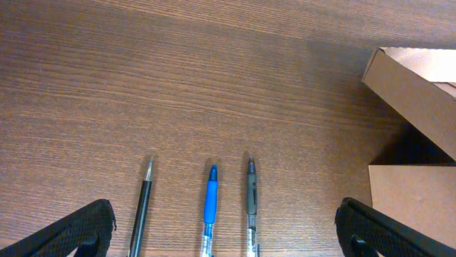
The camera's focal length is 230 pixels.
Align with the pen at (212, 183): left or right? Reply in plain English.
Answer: Horizontally, the pen at (212, 183) is offset from the gripper to the left.
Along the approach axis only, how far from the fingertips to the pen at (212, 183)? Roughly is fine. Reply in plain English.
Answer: The approach depth from the fingertips to the pen at (212, 183) is about 11 centimeters.
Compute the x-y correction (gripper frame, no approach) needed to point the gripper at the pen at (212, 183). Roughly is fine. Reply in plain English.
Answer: The alignment correction needed for the pen at (212, 183) in gripper coordinates is 2 centimeters left and 8 centimeters down.
